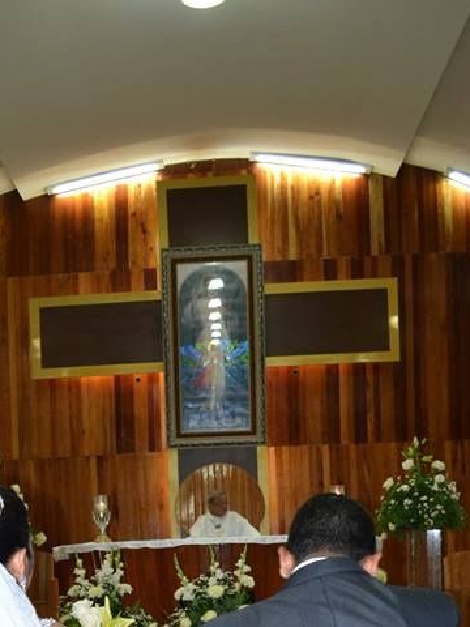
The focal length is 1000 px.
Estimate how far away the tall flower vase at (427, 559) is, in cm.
643.4
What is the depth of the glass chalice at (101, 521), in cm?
814.8
